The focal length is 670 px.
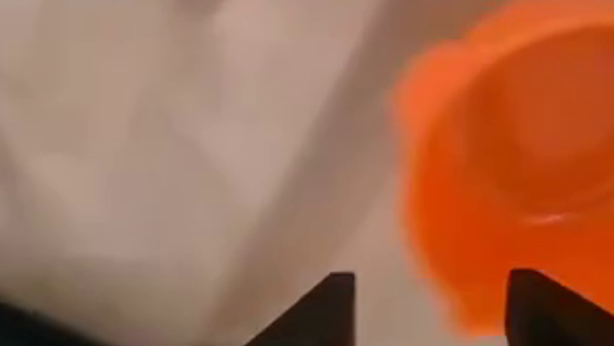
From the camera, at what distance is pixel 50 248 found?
0.229 meters

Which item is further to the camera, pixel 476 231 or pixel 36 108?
pixel 36 108

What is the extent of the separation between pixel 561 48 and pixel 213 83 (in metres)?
0.094

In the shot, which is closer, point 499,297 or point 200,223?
point 499,297

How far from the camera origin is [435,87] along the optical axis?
0.132 m

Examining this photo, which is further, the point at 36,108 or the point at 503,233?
the point at 36,108

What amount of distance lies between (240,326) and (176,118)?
80 mm

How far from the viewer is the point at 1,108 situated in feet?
0.675

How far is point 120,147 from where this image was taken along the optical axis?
20.6 cm

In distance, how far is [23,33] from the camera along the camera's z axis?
19.2 centimetres

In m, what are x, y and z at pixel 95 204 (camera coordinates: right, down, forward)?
(-0.066, 0.010, 0.218)

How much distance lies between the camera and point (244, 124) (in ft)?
0.643

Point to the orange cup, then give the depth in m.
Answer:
(608, 180), 0.174 m

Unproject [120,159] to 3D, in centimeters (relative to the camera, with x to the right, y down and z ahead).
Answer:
(-5.6, -0.4, 20.8)

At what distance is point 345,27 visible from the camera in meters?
0.177

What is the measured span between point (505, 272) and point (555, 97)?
0.047 meters

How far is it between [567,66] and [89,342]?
18.7 centimetres

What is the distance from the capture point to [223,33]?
0.603 feet
